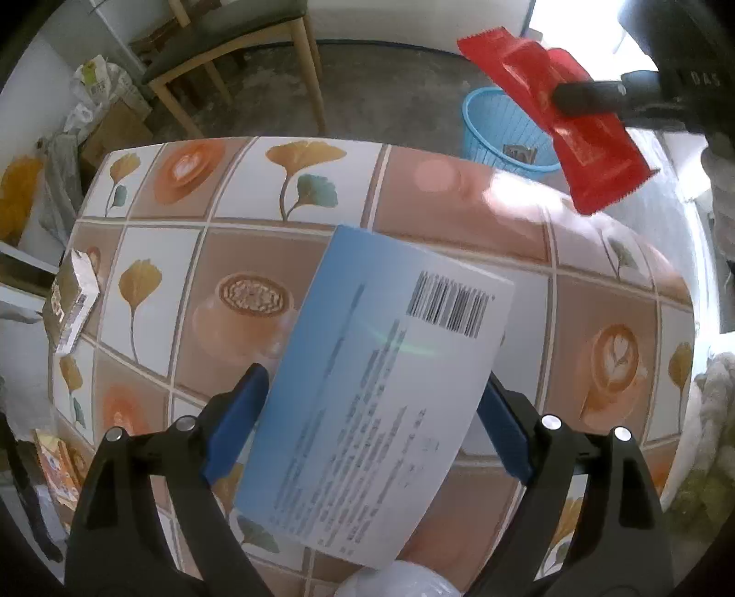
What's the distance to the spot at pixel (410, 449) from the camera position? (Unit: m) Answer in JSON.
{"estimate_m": 0.085}
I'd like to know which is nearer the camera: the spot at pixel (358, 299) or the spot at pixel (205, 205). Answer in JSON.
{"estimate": "spot at pixel (358, 299)"}
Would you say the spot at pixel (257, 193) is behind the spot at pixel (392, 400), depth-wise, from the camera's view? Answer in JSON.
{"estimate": true}
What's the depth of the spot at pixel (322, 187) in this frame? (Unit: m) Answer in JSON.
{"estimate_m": 0.146}
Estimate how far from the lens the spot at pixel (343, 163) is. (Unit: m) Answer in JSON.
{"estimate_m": 0.153}
